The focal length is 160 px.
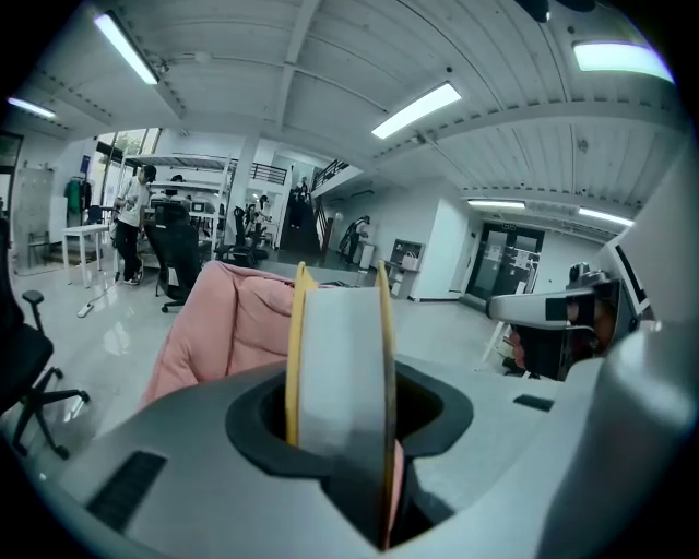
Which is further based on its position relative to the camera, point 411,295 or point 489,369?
point 411,295

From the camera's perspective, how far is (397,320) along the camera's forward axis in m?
2.53

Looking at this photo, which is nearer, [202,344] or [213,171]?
[202,344]

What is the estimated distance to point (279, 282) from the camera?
0.51 m

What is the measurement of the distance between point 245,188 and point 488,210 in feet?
18.24

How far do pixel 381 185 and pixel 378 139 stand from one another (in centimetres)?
190.7

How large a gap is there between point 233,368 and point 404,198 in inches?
172.39

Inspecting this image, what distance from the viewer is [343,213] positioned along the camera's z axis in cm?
548.8

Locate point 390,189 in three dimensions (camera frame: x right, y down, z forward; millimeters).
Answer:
(1164, -2360, 4087)

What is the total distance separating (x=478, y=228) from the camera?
412.7cm

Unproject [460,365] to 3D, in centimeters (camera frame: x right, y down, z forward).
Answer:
(134.2, 105.9, 159.7)

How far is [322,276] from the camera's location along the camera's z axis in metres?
3.38

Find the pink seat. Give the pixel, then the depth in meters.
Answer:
(218, 317), 0.389 meters

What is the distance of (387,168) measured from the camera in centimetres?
323.2

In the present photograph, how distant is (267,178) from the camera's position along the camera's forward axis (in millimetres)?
4074

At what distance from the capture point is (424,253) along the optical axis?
3320mm

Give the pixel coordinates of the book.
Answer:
(339, 367)

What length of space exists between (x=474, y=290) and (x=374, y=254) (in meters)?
3.41

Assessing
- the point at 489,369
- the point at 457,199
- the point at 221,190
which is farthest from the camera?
the point at 457,199
